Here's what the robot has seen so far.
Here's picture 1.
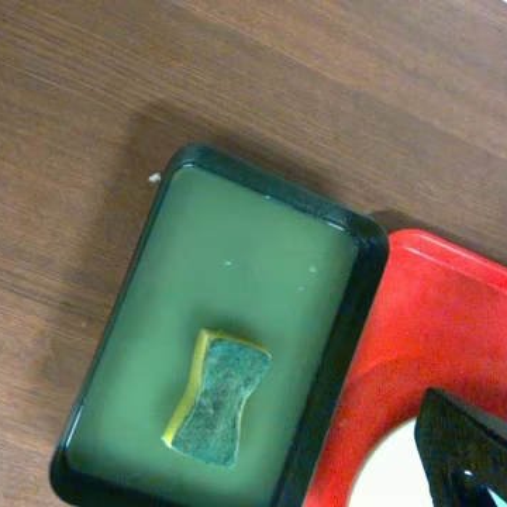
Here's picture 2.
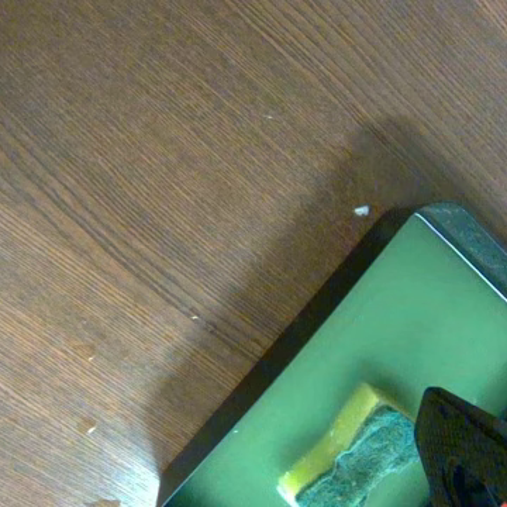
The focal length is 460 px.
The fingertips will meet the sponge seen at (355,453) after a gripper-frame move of 104 millimeters to the right, 173 millimeters down and 137 millimeters forward.
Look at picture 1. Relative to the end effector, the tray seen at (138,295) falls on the left.
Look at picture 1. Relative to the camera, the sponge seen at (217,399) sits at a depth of 343 millimeters.
